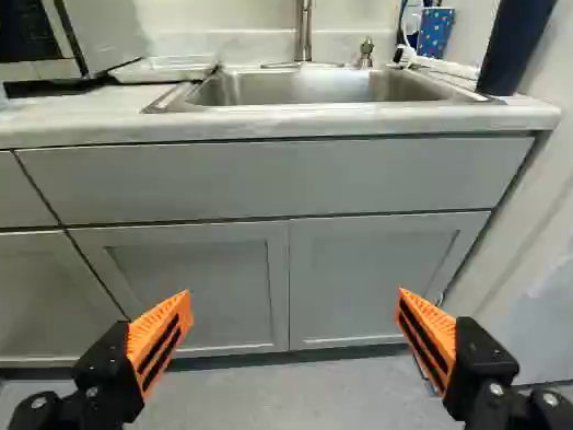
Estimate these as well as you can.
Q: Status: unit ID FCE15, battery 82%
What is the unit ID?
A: The unit ID is FCE15.
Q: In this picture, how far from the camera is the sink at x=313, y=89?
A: 0.840 m
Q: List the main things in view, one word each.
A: Sink, faucet, counter, cabinets, floor, gripper
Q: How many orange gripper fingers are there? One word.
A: Two
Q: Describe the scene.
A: A kitchen counter with a metal sink sits above grey cabinets. Two orange-tipped gripper fingers reach in from the bottom corners, over a pale grey floor. A few items, including a blue spotted container, rest on or near the counter.
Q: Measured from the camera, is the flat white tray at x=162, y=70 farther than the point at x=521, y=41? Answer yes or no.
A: yes
